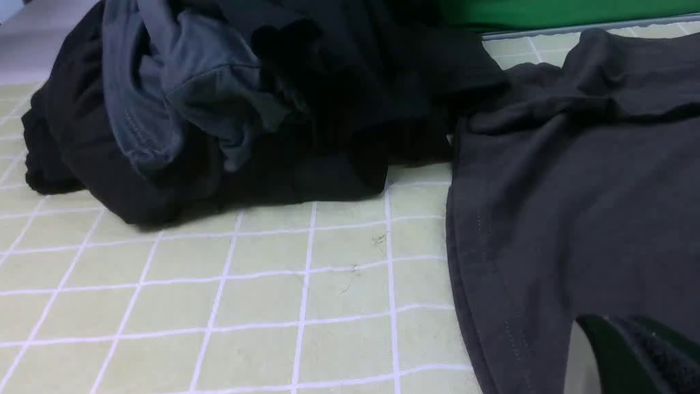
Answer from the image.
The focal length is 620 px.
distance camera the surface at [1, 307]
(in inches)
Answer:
14.1 inches.
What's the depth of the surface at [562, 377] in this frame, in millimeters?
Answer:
267 millimeters.
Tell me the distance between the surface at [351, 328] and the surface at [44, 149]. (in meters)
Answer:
0.268 meters.
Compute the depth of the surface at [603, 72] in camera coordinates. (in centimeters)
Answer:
45.7 centimeters.
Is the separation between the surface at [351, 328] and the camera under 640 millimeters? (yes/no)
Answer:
Yes.
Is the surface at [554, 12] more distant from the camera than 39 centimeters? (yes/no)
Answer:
Yes.
